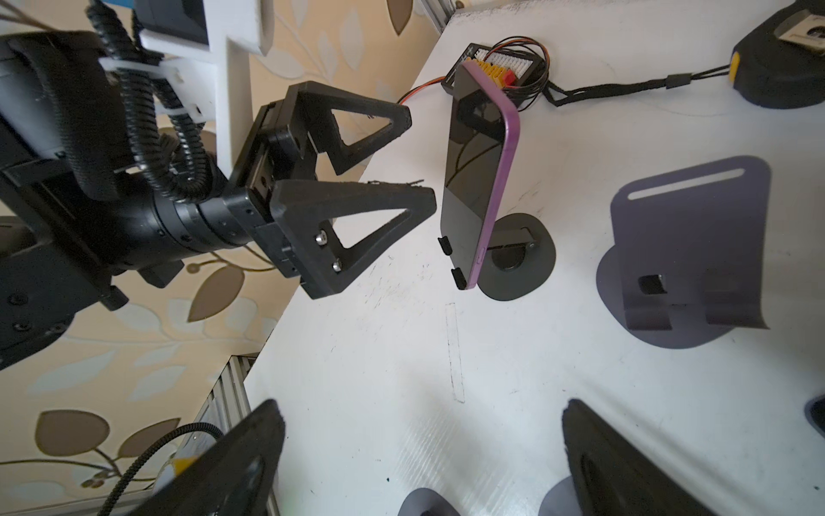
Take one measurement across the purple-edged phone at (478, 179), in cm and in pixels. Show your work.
Physical size ≈ 13.3 cm
Edge pixels: (468, 288), (489, 78)
Size in pixels = √((489 - 468)² + (288 - 78)²) = 211 px
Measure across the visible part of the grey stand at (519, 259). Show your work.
Physical size ≈ 8.2 cm
Edge pixels: (507, 300), (533, 216)
Size in pixels = √((533 - 507)² + (300 - 216)²) = 88 px
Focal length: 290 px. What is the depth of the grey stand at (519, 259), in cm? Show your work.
Depth = focal length × physical size / size in pixels = 290 × 8.2 / 88 = 27.0 cm
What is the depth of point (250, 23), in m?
0.120
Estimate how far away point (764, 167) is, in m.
0.120
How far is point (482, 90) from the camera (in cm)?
15.1
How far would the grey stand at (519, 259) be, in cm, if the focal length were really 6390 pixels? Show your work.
Depth = focal length × physical size / size in pixels = 6390 × 8.2 / 88 = 595.4 cm
